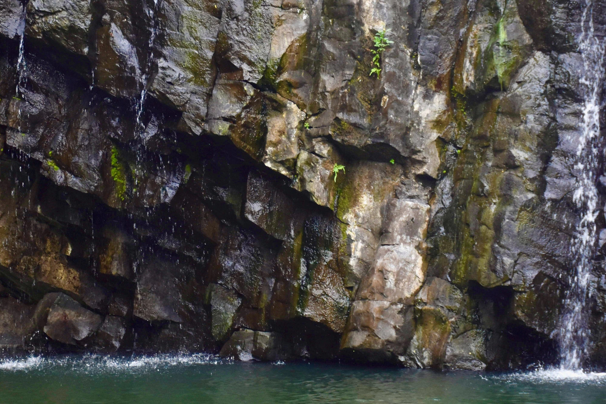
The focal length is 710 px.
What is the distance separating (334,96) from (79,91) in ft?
19.3

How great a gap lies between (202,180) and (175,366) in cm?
424

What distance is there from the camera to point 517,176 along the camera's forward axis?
15043 mm

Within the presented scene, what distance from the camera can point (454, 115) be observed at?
16321 mm

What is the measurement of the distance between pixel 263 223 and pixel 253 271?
3.98ft

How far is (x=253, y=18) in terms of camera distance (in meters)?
15.5

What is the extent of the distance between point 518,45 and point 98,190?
10.0m

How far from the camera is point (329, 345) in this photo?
15953 mm

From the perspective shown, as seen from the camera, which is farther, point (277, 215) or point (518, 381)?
point (277, 215)

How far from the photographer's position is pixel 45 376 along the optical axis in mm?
13220

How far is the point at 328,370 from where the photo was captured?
14.7m

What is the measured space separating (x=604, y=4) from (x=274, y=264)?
945 centimetres

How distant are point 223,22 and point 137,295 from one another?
666 centimetres

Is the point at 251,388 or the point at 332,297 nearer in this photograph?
the point at 251,388

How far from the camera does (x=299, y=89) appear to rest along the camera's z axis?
15837 millimetres

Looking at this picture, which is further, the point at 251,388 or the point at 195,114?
the point at 195,114

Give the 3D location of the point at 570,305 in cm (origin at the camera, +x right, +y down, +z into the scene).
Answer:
(558, 216, 1466)

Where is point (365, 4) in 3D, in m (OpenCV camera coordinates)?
(1.45, -4.62, 16.37)

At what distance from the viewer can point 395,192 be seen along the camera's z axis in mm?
16108

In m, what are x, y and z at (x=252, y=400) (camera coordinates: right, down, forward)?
(-0.78, 3.05, 11.01)

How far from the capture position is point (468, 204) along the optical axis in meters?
15.6
